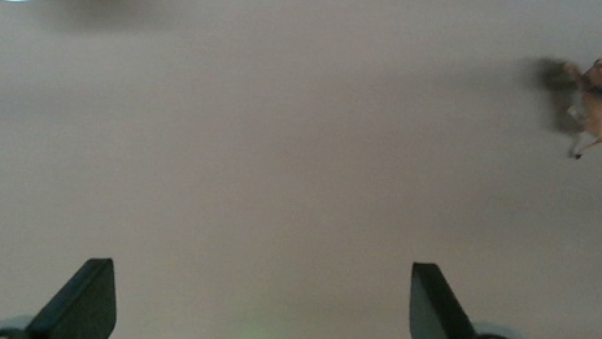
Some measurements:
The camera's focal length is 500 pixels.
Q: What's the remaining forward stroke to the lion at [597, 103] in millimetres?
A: 327 millimetres
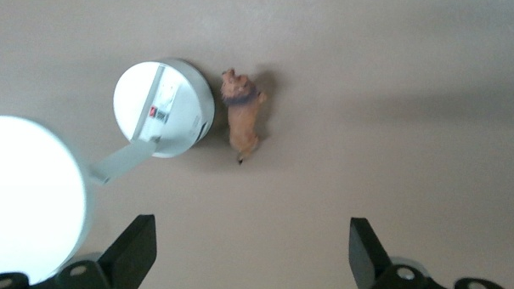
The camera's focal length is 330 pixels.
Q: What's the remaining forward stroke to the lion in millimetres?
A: 177 millimetres
